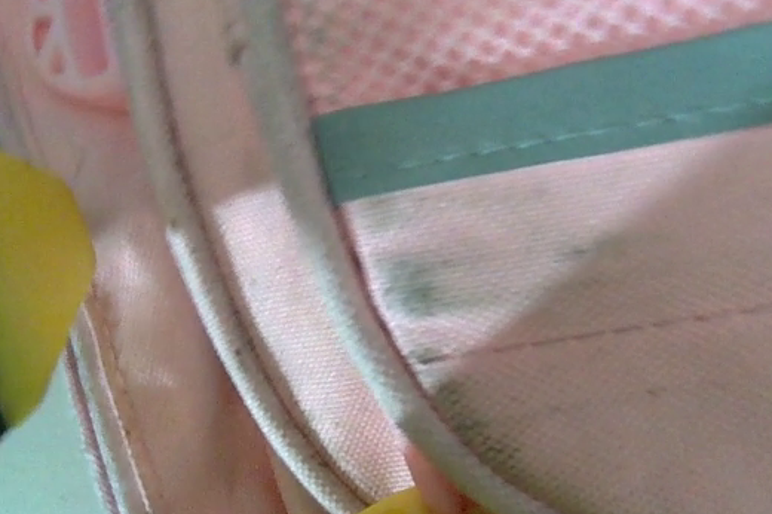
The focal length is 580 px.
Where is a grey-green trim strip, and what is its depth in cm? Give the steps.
Location: (639, 94)
Opposite edges: (616, 56), (635, 148)
Apparent size = √((635 − 616)² + (148 − 56)²) = 94 px
Physical size ≈ 1.1 cm
Distance = focal length × physical size ÷ apparent size = 580 × 1.1 ÷ 94 = 6.8 cm
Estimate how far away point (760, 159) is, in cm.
6.7
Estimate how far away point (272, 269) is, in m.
0.080
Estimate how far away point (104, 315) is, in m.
0.095
